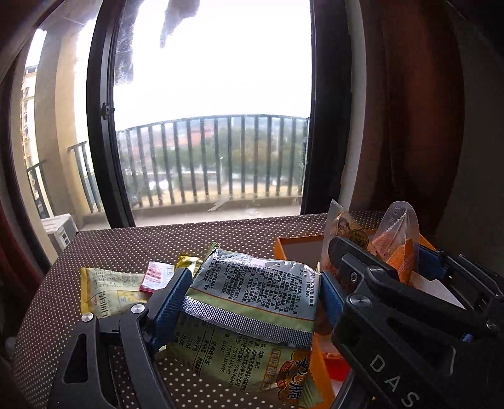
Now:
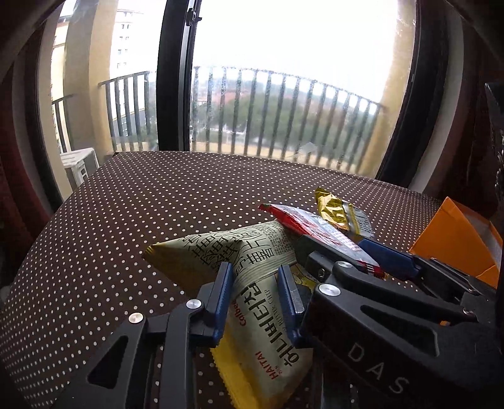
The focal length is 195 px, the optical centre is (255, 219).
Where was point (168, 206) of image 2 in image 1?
hidden
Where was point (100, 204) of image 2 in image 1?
[67, 273]
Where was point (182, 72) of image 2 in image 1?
[110, 160]
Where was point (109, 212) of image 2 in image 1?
[72, 278]
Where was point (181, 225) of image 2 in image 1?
hidden
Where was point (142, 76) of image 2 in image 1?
hidden
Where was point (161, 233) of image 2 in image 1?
hidden
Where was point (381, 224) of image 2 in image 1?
hidden
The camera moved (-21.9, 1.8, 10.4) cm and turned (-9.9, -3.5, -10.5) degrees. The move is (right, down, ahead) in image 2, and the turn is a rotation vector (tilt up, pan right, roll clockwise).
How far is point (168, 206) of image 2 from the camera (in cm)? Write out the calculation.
Same point in image 1: hidden, so can't triangulate
Estimated depth: about 25.4 cm
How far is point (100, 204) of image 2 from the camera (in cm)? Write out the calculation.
Same point in image 1: (67, 273)
Lens distortion: too large to triangulate
Estimated depth: about 23.5 cm
